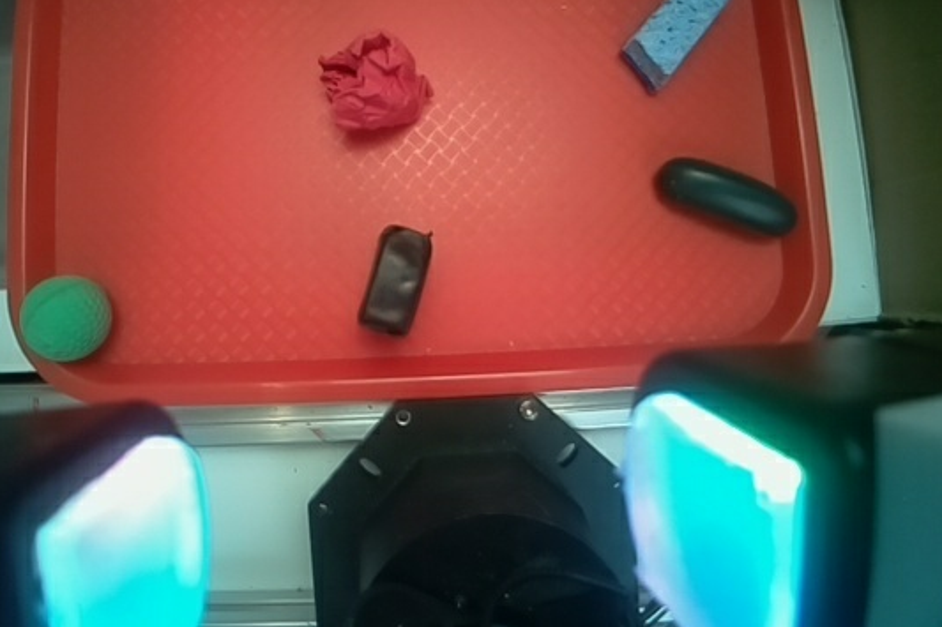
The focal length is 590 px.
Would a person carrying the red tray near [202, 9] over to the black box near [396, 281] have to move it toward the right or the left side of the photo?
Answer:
Right
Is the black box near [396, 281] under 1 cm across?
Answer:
No
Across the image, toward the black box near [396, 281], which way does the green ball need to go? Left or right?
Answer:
Right
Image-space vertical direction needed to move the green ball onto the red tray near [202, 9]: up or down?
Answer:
Up
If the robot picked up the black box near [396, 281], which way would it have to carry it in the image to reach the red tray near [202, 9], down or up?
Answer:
Up
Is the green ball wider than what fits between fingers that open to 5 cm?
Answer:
No
